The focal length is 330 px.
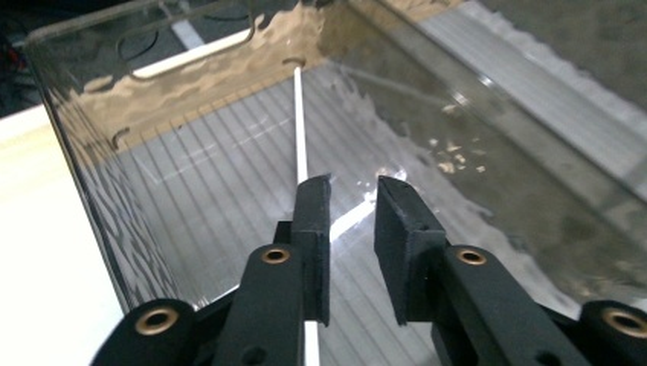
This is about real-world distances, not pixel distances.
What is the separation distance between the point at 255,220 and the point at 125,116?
0.367 ft

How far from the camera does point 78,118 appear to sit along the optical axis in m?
0.164

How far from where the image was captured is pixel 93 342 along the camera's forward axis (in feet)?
0.531

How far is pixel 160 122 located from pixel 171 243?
0.089 meters

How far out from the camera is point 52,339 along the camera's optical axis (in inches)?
6.36

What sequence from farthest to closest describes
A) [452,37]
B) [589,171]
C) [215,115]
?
[452,37] > [215,115] > [589,171]

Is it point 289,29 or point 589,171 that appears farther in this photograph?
point 289,29

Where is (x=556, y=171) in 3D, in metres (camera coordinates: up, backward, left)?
(0.005, -0.134, -0.095)

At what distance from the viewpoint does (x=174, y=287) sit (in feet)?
0.575

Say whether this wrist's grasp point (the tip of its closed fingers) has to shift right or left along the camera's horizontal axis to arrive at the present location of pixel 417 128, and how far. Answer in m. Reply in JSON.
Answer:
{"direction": "right", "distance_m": 0.044}

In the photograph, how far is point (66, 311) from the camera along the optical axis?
16.8cm

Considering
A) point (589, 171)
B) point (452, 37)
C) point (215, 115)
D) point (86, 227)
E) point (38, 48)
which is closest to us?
point (589, 171)

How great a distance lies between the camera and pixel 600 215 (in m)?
0.125

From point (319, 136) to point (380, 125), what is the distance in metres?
0.042

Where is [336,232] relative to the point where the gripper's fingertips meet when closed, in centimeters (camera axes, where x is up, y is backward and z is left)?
(-2.1, -8.1, 0.2)

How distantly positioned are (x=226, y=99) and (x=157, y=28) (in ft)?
0.209

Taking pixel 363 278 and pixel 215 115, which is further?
pixel 215 115

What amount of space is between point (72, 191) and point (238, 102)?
0.119 metres

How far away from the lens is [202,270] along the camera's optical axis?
0.595 ft

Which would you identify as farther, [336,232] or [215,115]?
[215,115]

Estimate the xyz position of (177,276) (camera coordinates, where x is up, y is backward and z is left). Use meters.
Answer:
(-0.051, -0.179, 0.079)

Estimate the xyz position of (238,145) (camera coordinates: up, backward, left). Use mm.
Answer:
(25, -222, 57)

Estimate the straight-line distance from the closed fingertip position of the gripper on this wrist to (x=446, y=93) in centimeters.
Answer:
8.3

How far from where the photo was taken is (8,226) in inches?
7.43

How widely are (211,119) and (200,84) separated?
25 millimetres

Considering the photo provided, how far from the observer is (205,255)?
185mm

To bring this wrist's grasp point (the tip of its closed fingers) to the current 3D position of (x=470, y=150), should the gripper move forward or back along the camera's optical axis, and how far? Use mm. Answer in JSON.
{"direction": "forward", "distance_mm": 48}
